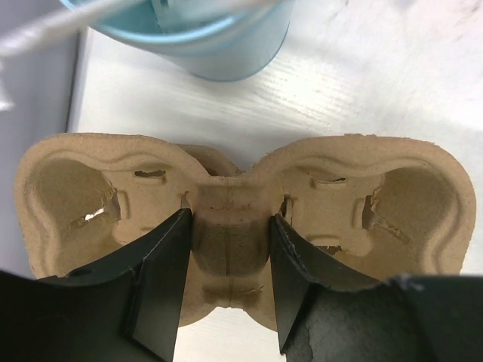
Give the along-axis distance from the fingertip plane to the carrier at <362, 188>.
Estimated 21 millimeters.

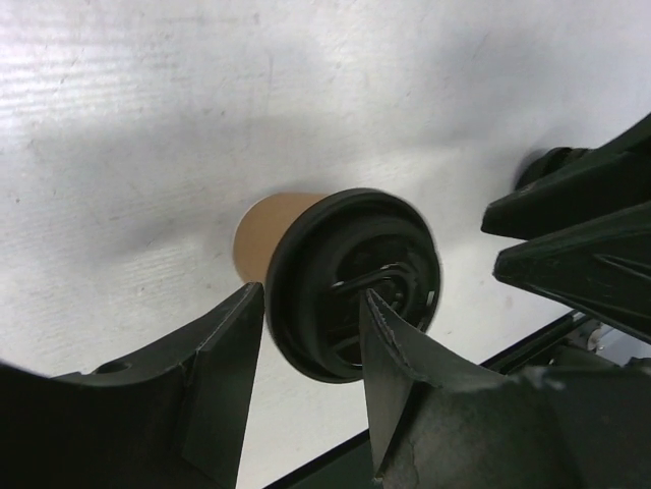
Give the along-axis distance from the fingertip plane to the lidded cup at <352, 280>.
Estimated 11 millimeters.

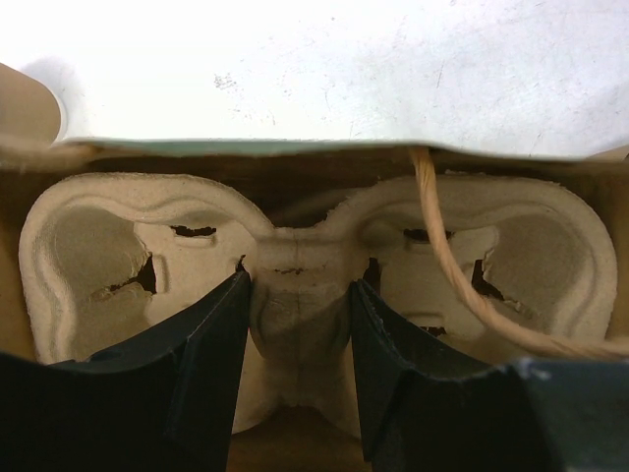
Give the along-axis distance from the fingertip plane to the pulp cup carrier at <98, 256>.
Estimated 5 millimeters.

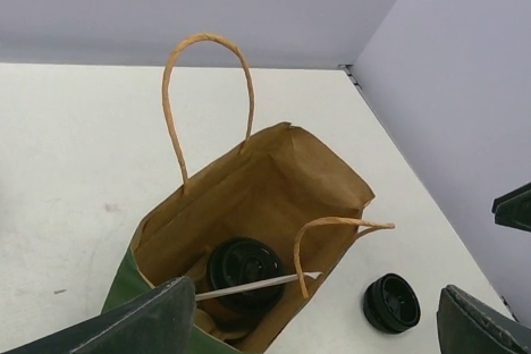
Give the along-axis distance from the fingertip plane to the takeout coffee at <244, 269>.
Estimated 196 millimeters.

